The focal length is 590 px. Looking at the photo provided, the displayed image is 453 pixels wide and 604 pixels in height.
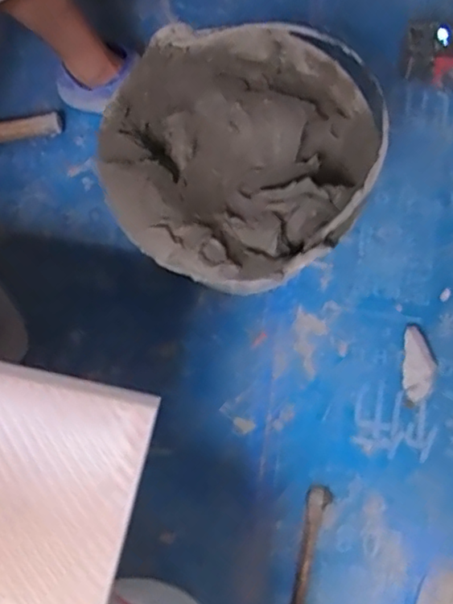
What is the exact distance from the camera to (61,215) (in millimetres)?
928

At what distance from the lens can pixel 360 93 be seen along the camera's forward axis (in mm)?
663

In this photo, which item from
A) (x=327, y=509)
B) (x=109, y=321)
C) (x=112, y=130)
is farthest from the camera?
(x=109, y=321)

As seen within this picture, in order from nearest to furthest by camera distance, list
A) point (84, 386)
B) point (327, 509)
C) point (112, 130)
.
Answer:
point (84, 386), point (112, 130), point (327, 509)

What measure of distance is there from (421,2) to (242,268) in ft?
1.917

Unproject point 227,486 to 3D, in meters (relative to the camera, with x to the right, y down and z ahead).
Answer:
(0.002, 0.251, 0.816)

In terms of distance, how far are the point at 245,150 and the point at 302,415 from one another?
1.235 feet

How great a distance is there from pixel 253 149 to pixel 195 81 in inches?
4.10

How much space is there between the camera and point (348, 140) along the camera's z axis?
0.689 meters

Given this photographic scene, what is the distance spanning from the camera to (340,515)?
2.599ft

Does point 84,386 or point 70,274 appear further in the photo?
point 70,274

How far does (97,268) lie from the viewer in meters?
0.879

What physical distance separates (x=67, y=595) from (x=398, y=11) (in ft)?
2.878

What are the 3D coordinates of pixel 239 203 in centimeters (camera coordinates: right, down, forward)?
(1.5, -11.5, 67.4)

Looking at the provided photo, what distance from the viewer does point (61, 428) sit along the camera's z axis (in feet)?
1.623

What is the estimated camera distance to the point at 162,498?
2.685ft

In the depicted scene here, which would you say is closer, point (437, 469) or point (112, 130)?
point (112, 130)

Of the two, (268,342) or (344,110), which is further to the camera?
(268,342)

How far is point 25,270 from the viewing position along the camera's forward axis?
0.884 meters

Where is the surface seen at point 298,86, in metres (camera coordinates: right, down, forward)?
(0.087, -0.260, 0.695)

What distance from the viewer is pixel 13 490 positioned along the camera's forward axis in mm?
487

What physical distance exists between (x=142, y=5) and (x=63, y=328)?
0.564m

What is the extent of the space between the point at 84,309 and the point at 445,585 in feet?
2.036
